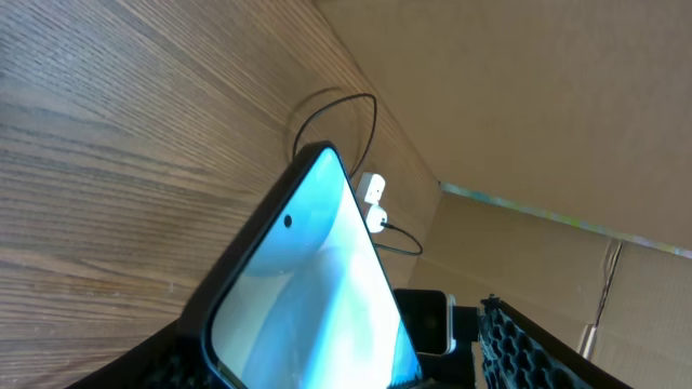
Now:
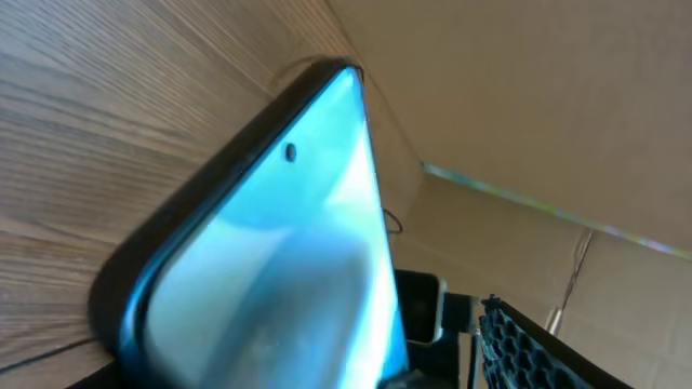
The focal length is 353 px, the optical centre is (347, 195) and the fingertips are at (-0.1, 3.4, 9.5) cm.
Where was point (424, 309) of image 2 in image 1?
[435, 323]
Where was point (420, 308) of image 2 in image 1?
[431, 323]
